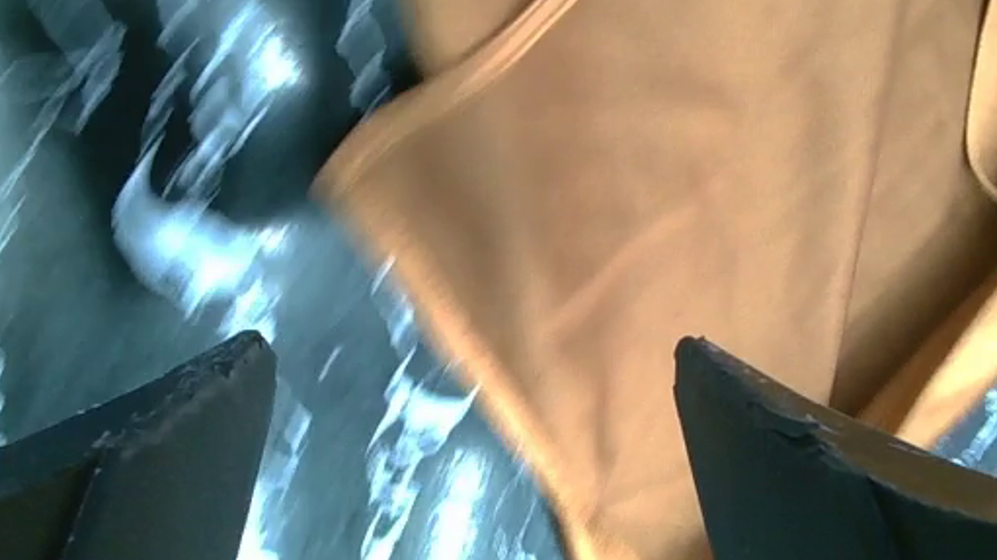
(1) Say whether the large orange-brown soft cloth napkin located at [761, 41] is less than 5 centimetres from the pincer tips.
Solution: No
